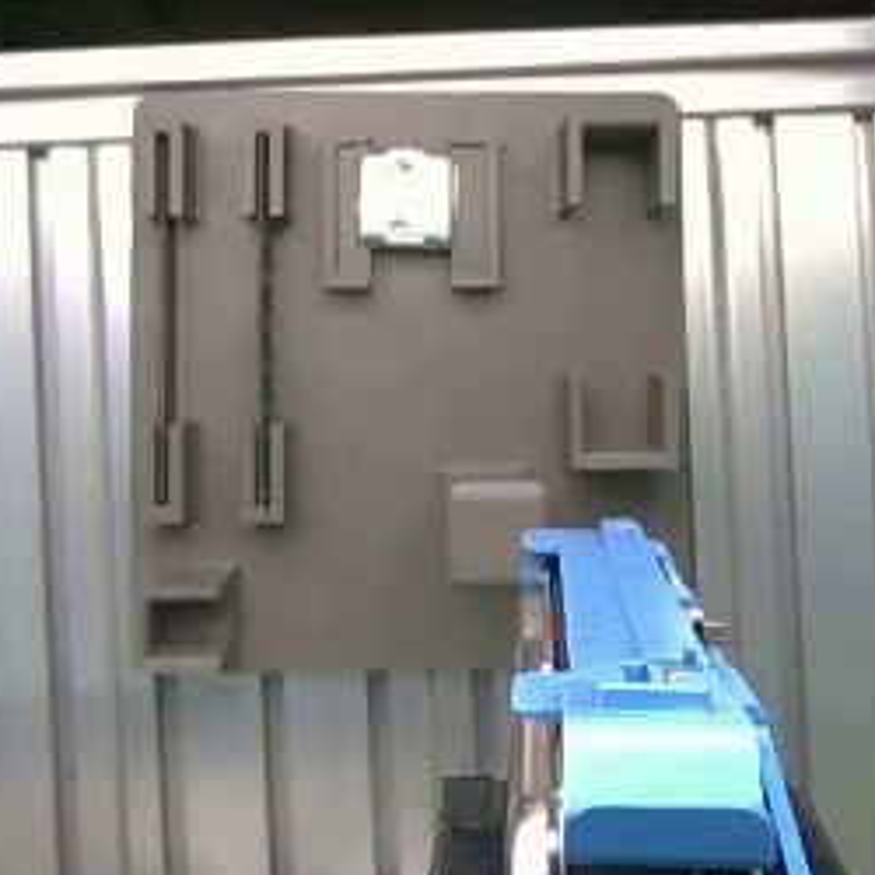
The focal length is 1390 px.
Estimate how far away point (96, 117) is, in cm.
52.8
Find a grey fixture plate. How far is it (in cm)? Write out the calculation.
Pixel: (407, 302)
Edge pixels: (411, 96), (411, 666)
Span in pixels = 666 − 96 = 570 px
True span ≈ 21.4 cm
Depth = focal length × true span ÷ span in pixels = 1390 × 21.4 ÷ 570 = 52.2 cm
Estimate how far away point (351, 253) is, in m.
0.516
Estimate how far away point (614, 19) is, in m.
1.382
